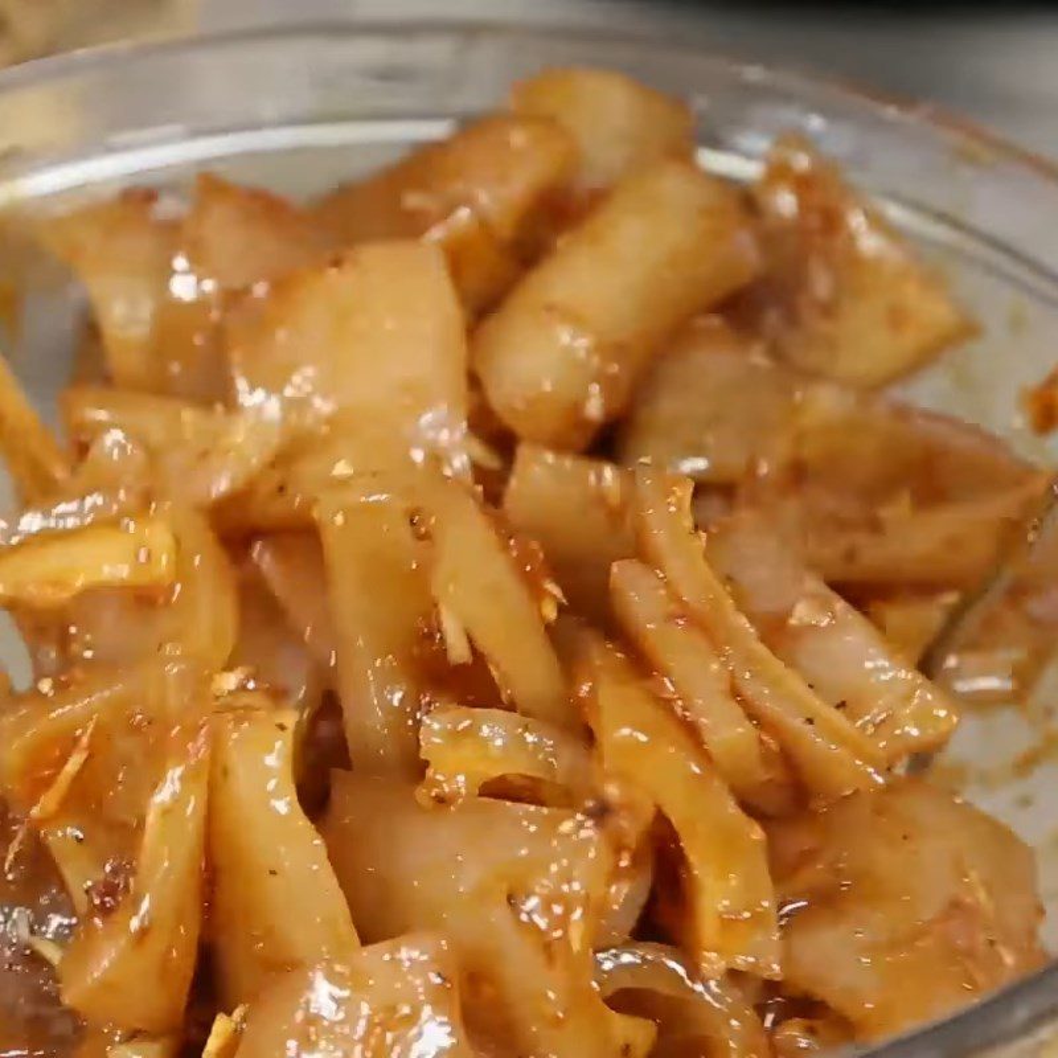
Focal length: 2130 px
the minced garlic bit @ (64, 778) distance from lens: 0.265 metres
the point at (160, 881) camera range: 0.250 metres
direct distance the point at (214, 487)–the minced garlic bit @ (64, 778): 0.049 metres
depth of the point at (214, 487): 0.295 metres
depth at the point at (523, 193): 0.337 metres
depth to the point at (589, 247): 0.324 metres
